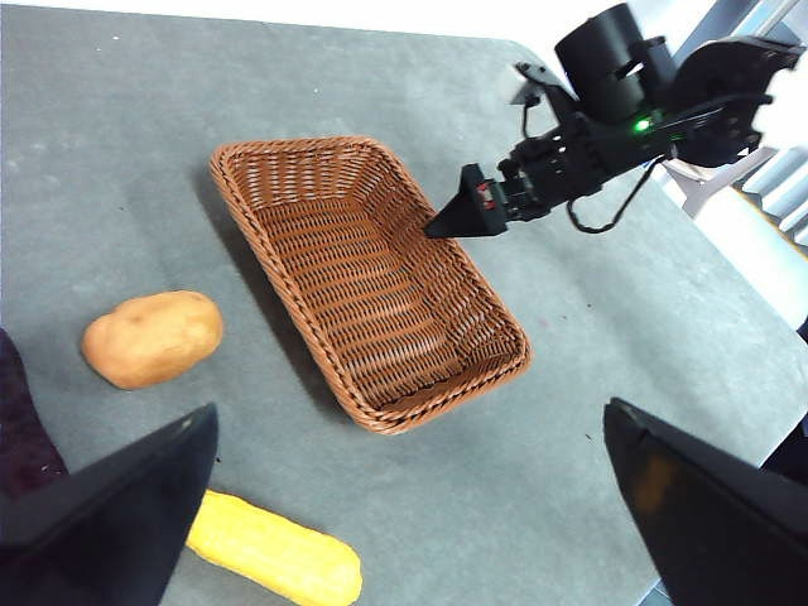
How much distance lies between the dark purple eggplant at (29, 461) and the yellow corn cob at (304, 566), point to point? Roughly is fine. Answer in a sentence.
The straight-line distance between the dark purple eggplant at (29, 461) and the yellow corn cob at (304, 566) is 17 cm.
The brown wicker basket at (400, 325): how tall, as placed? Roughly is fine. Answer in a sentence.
In this pose, the height of the brown wicker basket at (400, 325) is 7 cm.
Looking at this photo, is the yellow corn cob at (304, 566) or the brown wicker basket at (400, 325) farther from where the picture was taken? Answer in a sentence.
When the yellow corn cob at (304, 566) and the brown wicker basket at (400, 325) are compared by camera distance, the farther is the brown wicker basket.
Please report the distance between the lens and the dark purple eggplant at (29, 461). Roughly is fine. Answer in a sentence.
The dark purple eggplant at (29, 461) sits 33 cm from the camera.
